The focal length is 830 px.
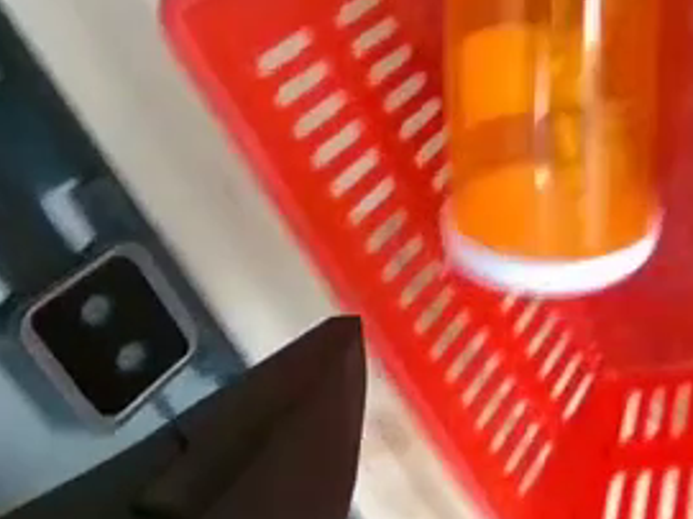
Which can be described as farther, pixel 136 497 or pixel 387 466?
pixel 387 466

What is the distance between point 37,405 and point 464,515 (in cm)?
13.9

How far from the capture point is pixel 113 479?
2.76 inches

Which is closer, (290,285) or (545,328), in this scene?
(545,328)

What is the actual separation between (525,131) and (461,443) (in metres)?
0.075

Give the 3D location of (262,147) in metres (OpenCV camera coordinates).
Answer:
(-0.015, -0.021, 0.160)

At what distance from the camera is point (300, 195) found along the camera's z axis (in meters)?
0.165

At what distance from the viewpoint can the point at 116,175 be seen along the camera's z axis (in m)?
0.278

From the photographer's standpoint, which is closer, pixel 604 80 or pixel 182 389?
pixel 604 80

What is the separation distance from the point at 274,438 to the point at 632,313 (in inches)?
5.80

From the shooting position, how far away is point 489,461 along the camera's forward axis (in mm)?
186

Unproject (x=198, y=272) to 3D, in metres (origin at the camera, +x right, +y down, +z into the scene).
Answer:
(-0.047, 0.004, 0.285)

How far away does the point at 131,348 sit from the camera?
0.902 feet

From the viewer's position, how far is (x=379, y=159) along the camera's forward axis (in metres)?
0.178

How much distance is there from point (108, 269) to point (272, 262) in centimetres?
5.1

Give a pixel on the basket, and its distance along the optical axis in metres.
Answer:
[430, 297], 0.183 metres

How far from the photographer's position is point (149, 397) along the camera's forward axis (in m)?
0.277

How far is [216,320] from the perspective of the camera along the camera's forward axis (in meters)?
0.294
